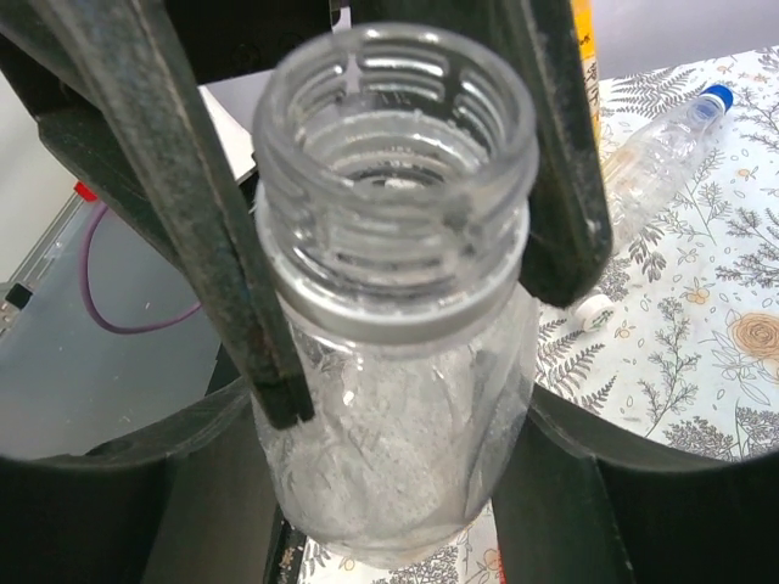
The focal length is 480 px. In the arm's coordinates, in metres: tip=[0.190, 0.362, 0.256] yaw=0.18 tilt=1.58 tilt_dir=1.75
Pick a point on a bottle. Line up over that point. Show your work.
Bottle: at (653, 164)
Spot straight below the gripper: (486, 543)
Error right in the image ≈ 0.200 m
Error up in the image ≈ 0.306 m
Image right, in the arm's axes = (cos(yaw), sin(yaw)) = (cos(0.18), sin(0.18)) = (0.984, 0.179)
Image up, in the arm's axes = (-sin(yaw), cos(yaw)) = (-0.179, 0.984)
Move = error right × image right + error up × image up = 0.200 × (0.984, 0.179) + 0.306 × (-0.179, 0.984) = (0.142, 0.337) m
New position = tip + move = (0.190, 0.362) + (0.142, 0.337) = (0.332, 0.699) m
Length of the move = √(0.142² + 0.337²) = 0.366 m
Lined up already (within 0.02 m)? 0.366 ≥ 0.02, so no
